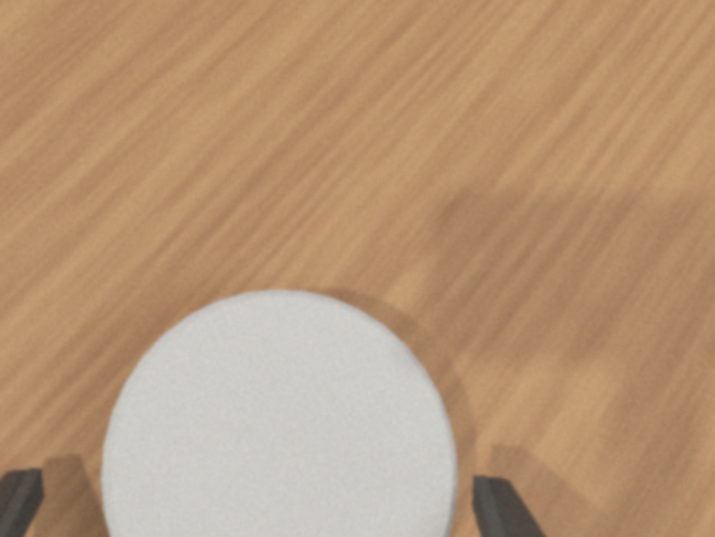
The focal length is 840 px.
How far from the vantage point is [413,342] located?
0.18 m

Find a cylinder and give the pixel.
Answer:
[280, 477]

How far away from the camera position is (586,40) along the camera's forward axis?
20.7 centimetres

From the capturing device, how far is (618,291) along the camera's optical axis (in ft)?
0.63

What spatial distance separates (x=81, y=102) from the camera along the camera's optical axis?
0.17 metres

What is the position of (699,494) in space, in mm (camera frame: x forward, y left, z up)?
(184, -70, -47)

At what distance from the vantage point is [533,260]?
188mm

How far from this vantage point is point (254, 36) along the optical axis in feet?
0.60

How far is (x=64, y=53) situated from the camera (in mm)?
171

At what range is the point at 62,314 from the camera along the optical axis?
15.8 cm
